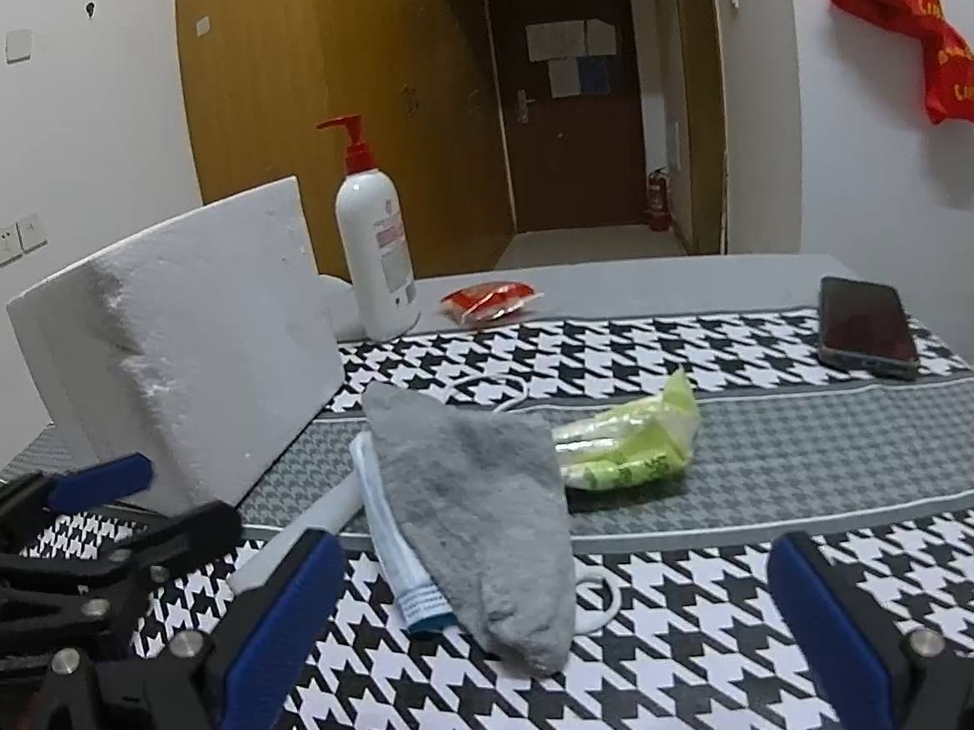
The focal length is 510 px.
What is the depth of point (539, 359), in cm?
36.6
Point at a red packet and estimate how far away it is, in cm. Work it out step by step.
Location: (492, 301)
Opposite edges: (447, 314), (534, 290)
Apparent size = √((534 - 447)² + (314 - 290)²) = 90 px
Actual size ≈ 8.0 cm
Distance from the camera = focal length · actual size / apparent size = 510 · 8.0 / 90 = 45.3 cm
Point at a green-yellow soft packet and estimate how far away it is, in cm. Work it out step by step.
Location: (629, 445)
Opposite edges: (563, 478), (699, 413)
Apparent size = √((699 - 563)² + (478 - 413)²) = 151 px
Actual size ≈ 6.8 cm
Distance from the camera = focal length · actual size / apparent size = 510 · 6.8 / 151 = 23.0 cm
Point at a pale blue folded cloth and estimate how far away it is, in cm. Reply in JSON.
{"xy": [396, 562], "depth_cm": 18.2}
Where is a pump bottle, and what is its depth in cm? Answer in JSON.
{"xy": [377, 237], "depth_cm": 39.0}
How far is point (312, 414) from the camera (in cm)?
32.5
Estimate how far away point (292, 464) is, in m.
0.285
